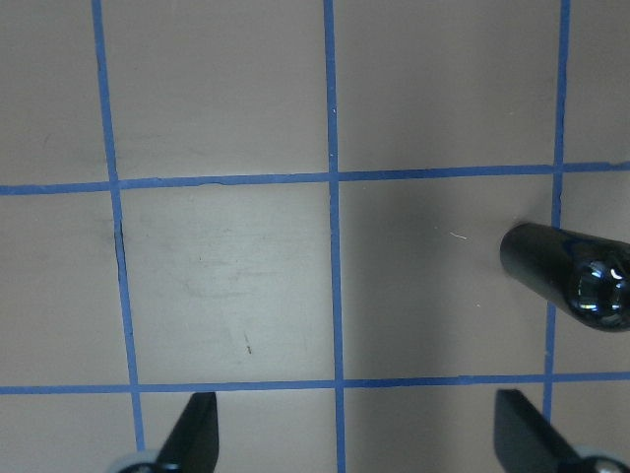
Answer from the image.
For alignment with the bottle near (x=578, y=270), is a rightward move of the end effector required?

Yes.

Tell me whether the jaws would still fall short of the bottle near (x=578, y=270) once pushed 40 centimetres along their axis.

No.

